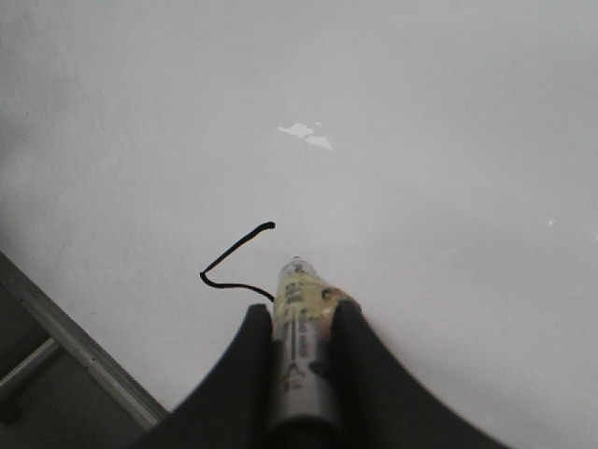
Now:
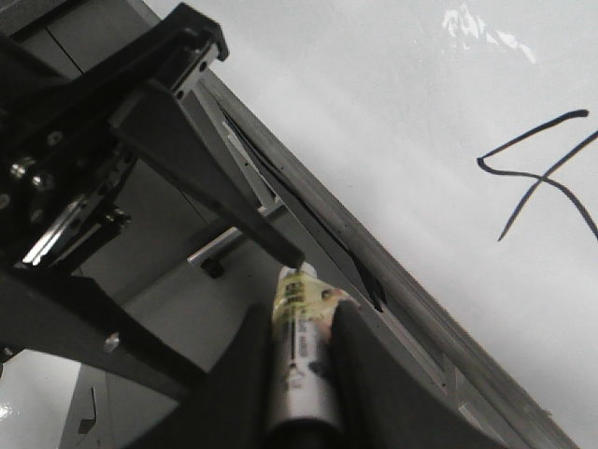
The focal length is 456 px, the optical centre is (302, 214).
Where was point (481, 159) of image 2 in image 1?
[203, 273]
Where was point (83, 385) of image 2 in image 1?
out of view
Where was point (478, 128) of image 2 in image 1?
[197, 243]
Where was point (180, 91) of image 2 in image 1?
moved
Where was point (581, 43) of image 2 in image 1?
[259, 164]
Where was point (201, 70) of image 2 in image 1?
moved
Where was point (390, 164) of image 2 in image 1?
[127, 285]
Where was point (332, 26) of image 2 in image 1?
[56, 146]
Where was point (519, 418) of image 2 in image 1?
out of view
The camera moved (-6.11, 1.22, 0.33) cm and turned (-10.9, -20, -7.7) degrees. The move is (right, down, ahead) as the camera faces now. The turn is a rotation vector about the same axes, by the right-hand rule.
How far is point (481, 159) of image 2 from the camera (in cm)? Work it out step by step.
Match in image 1: (203, 273)
Lens distortion: small
Corrected for the turn = (203, 273) rotated by (10.9, 20, 7.7) degrees = (363, 182)
Shift in x = 363 - 481 = -118 px
Pixels from centre = 363 - 302 = 61 px
Depth = (focal length × move right - pixels from centre × move ahead) / shift = (456 × (-6.11) - 61 × 0.33) / (-118) = (-2786.16 - 20.13) / (-118) = -2806.29 / (-118) = 23.8 cm
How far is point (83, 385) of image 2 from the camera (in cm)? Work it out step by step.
Match in image 1: out of view, so can't triangulate
Depth by eye ≈ 48.8 cm
